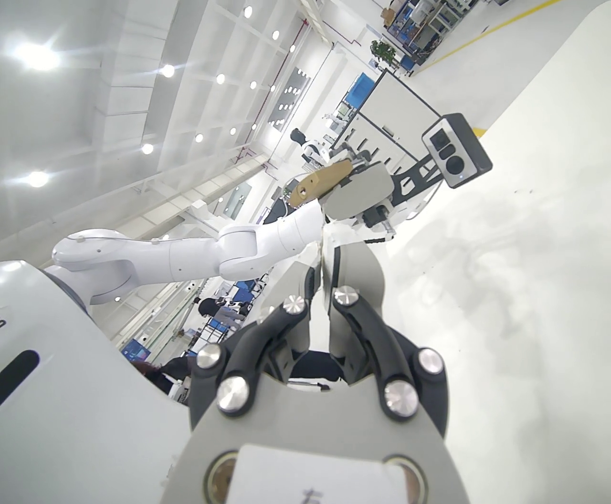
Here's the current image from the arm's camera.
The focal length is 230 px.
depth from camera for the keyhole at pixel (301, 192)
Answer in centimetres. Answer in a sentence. The range from the camera to the keyhole at pixel (301, 192) is 17.2 centimetres.
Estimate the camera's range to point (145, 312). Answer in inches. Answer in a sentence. The depth of point (145, 312) is 173.7 inches.
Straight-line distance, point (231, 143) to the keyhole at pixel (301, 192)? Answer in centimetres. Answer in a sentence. The 3D distance between point (231, 143) and the keyhole at pixel (301, 192) comes to 601.8 centimetres.
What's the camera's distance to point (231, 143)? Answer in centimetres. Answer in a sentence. In camera coordinates, point (231, 143) has a depth of 545.0 centimetres.
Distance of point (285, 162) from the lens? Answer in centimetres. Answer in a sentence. The camera is separated from point (285, 162) by 528.5 centimetres.
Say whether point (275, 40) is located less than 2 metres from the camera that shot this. no
